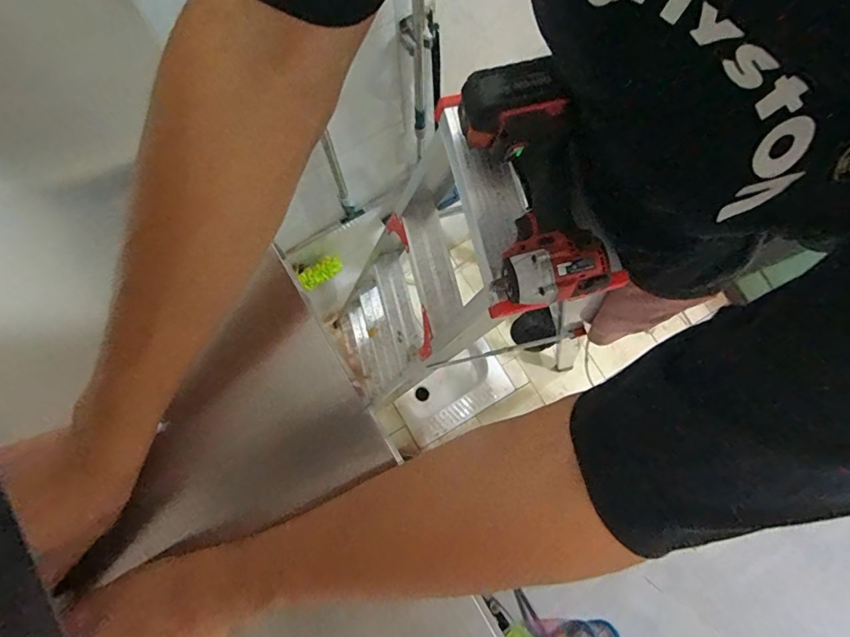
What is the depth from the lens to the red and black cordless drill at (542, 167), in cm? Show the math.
Edge pixels: (503, 65), (557, 299)
Physical size across the view: about 26.0 cm
Apparent size = sqrt((557 - 503)^2 + (299 - 65)^2) = 240 px
Focal length: about 480 px
Depth = focal length * physical size / apparent size = 480 * 26.0 / 240 = 52.0 cm
